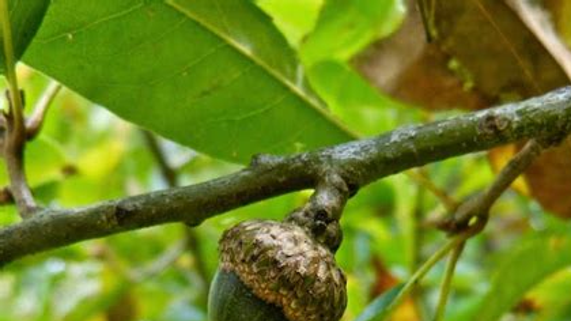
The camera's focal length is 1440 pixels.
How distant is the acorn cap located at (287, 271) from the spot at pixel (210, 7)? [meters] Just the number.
0.040

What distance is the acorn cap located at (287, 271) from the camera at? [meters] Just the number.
0.143

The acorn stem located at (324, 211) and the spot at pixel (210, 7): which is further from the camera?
spot at pixel (210, 7)

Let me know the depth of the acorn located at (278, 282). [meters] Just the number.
0.145

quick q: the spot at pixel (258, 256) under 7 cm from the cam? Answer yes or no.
No.

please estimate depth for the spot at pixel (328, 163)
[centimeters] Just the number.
14.6

